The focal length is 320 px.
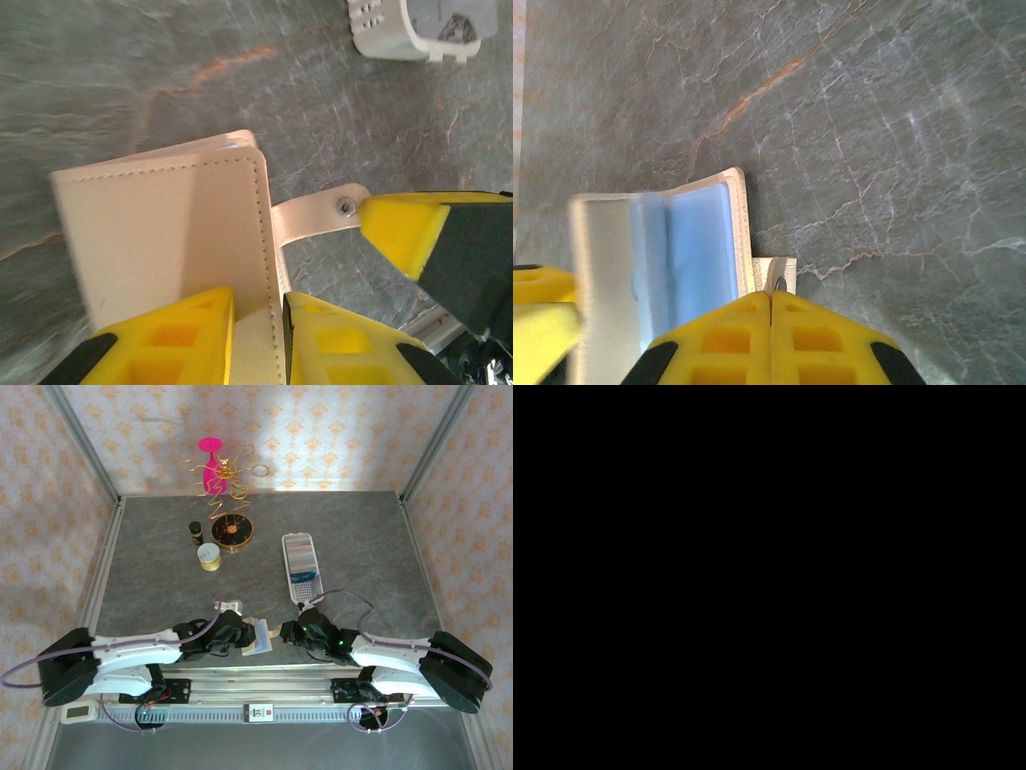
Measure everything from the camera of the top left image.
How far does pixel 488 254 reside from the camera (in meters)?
0.12

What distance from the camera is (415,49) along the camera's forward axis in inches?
7.21

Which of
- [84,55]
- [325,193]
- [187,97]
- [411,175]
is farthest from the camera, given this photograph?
[411,175]

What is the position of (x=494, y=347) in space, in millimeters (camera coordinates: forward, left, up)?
(297, -230, -147)

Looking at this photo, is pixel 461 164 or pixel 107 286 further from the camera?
pixel 461 164

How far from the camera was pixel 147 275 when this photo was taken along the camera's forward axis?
0.10 metres

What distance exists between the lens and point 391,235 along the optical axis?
0.454 ft

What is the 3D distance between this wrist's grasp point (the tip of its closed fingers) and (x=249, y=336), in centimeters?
0.9

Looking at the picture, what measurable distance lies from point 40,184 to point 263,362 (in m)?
0.10

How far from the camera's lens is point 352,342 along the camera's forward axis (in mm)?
70

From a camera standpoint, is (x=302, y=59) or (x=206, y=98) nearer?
(x=206, y=98)

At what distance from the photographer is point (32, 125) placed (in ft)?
0.35

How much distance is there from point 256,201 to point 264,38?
0.369ft

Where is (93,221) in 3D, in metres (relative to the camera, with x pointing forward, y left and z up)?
(0.095, 0.048, -0.009)

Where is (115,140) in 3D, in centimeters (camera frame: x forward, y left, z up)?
(12.3, 5.3, 2.1)

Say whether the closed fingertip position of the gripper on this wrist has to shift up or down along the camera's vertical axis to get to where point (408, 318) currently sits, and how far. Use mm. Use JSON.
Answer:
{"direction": "down", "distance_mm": 61}

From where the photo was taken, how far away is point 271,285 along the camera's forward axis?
3.64 inches

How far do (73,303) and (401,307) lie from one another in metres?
0.22

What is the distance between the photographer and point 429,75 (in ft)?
0.86

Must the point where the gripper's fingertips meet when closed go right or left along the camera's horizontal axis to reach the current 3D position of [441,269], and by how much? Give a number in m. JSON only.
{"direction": "right", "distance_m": 0.075}

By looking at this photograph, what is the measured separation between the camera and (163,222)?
0.303ft

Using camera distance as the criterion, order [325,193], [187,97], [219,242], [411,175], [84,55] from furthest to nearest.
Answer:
[411,175] → [325,193] → [187,97] → [84,55] → [219,242]

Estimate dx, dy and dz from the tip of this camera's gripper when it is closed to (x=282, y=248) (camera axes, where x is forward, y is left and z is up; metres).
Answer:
(0.074, -0.015, 0.005)

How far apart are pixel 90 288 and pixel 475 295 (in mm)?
142

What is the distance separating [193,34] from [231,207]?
0.10m

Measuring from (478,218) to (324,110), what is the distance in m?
0.10
